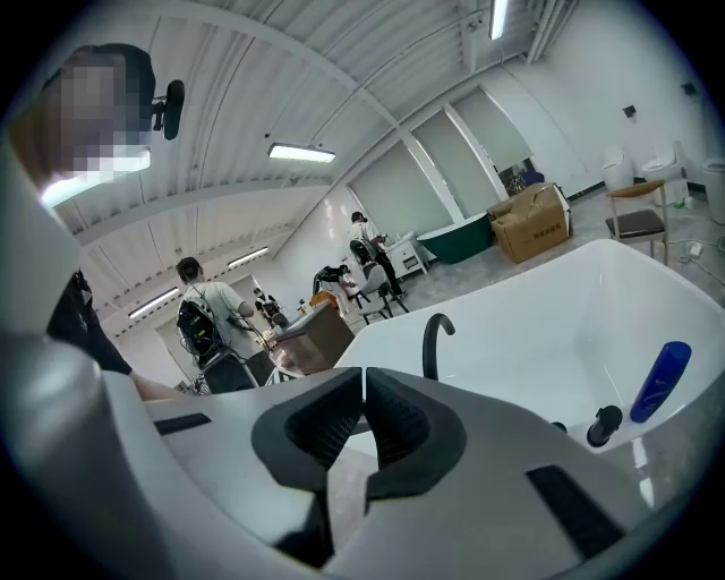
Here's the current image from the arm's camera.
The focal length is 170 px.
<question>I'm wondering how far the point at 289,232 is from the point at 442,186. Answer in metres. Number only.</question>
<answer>4.19</answer>
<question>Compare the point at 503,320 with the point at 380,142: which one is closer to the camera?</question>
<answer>point at 503,320</answer>
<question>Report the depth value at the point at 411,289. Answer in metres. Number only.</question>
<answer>3.01</answer>
